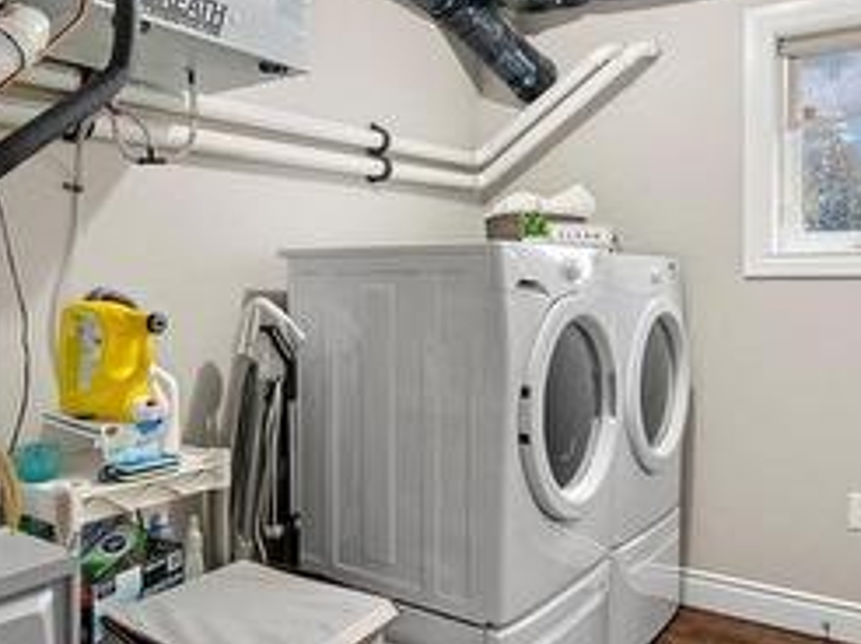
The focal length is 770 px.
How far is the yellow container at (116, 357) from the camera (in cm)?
154.9
